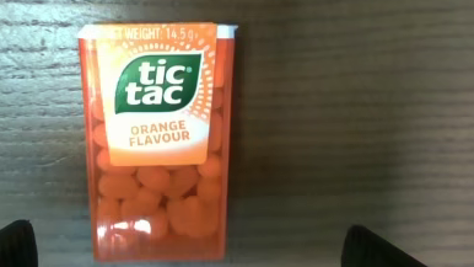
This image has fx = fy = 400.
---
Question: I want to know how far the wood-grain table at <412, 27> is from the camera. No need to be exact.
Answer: Approx. 120 mm

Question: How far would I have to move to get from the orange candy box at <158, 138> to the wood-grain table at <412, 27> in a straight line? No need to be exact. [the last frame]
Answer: Approx. 80 mm

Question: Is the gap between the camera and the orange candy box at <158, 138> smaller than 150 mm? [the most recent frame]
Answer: Yes

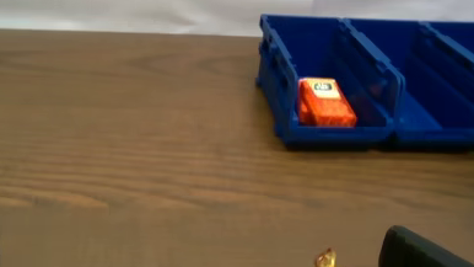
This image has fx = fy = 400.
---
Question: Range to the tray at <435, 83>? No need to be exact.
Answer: Approx. 472 mm

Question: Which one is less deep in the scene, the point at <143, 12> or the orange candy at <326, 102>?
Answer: The orange candy at <326, 102>

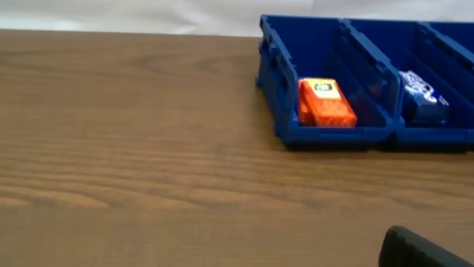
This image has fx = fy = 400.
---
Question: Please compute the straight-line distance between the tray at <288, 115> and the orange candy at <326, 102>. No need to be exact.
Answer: Approx. 42 mm

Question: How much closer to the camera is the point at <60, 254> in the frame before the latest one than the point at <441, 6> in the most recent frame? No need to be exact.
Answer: 349 mm

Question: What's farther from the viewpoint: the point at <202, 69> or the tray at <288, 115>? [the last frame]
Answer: The point at <202, 69>

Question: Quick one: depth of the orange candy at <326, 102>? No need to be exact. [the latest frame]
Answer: Approx. 394 mm

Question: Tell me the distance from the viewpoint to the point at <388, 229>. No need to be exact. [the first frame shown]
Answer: Approx. 136 mm

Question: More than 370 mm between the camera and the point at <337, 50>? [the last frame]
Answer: Yes

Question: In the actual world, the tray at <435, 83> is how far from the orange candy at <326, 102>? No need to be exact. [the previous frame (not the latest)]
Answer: Approx. 158 mm

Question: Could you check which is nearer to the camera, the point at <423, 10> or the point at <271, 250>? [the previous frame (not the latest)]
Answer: The point at <271, 250>

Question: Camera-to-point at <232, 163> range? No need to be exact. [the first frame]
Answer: Approx. 119 mm

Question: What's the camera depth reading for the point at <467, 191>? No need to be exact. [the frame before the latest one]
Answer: Approx. 387 mm

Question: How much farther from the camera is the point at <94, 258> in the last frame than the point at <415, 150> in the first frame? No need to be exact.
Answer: 142 mm

